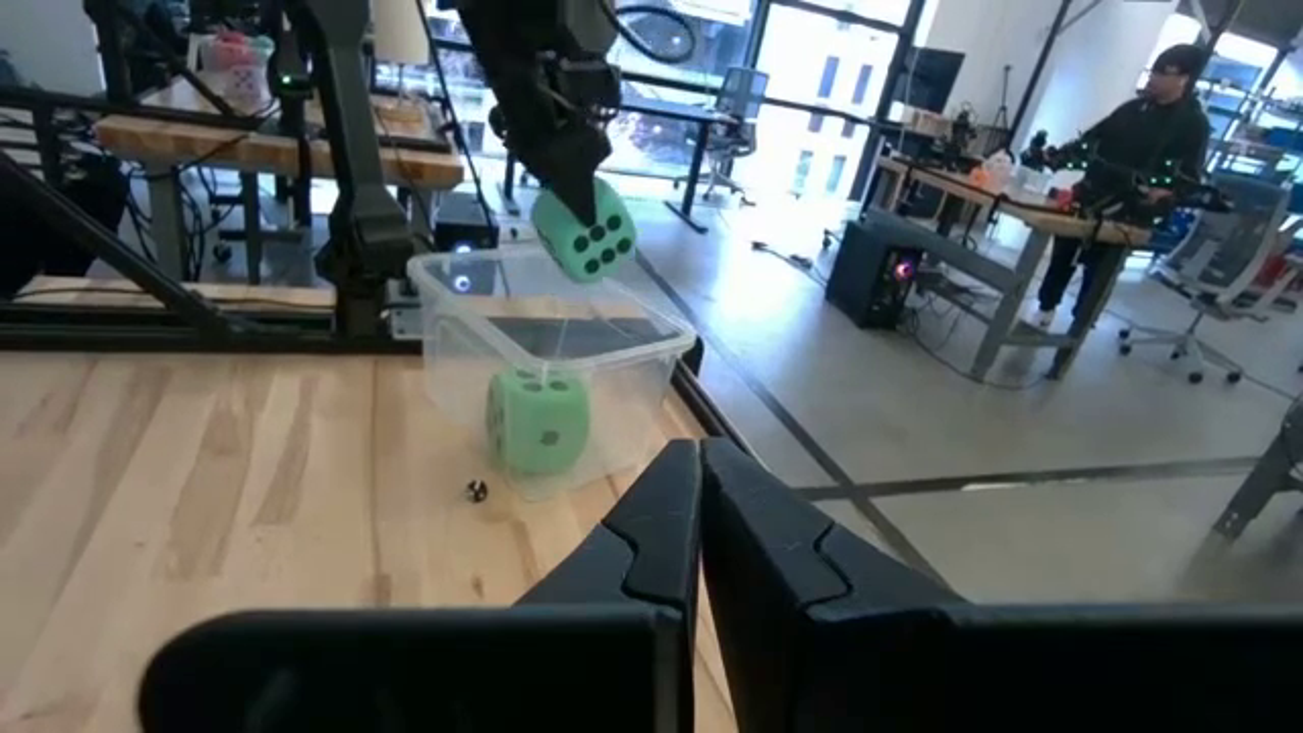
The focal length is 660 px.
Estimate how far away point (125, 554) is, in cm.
45.5
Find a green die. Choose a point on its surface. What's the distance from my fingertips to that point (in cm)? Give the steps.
Where the fingertips would meet: pixel (712, 471), depth ≈ 10.9 cm
Green die: pixel (591, 247), depth ≈ 63.6 cm
Ahead = object depth - fingertip depth = 63.6 - 10.9 = 52.7 cm
Right of the fingertips ≈ -6.5 cm
Down from the fingertips ≈ -12.5 cm
Straight-line distance = sqrt(ahead^2 + right^2 + down^2) = sqrt(52.7^2 + (-6.5)^2 + (-12.5)^2) = 54.6 cm
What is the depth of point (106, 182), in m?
1.559
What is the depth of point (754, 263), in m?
4.208
